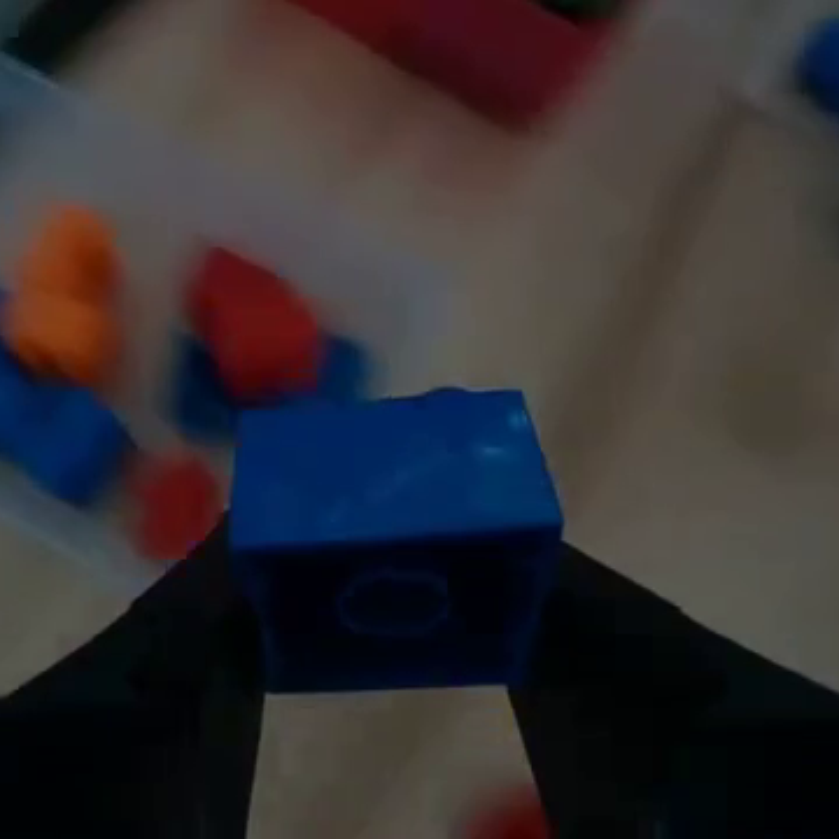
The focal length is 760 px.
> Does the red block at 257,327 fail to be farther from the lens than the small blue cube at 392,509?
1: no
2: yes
1
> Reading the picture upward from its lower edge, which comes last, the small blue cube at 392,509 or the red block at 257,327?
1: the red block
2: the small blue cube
1
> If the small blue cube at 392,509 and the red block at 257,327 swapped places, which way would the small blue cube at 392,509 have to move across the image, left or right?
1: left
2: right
1
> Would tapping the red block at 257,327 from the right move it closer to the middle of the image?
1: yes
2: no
2
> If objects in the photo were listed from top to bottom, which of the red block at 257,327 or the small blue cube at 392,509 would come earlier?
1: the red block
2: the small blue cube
1
